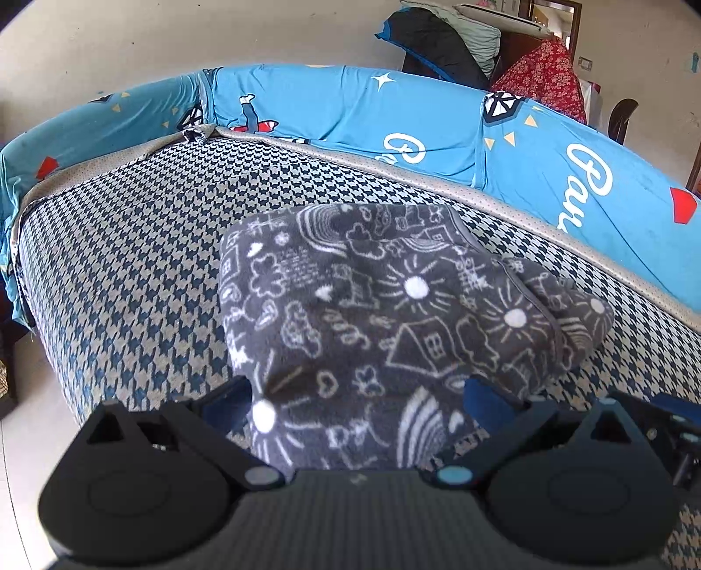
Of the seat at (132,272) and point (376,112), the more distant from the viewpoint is point (376,112).
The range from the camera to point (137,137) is 0.554 m.
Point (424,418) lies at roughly 0.155 m from the camera.
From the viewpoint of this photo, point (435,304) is 0.217 m away.
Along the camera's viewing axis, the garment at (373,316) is 0.198 m out.
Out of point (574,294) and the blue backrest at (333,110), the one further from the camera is the blue backrest at (333,110).
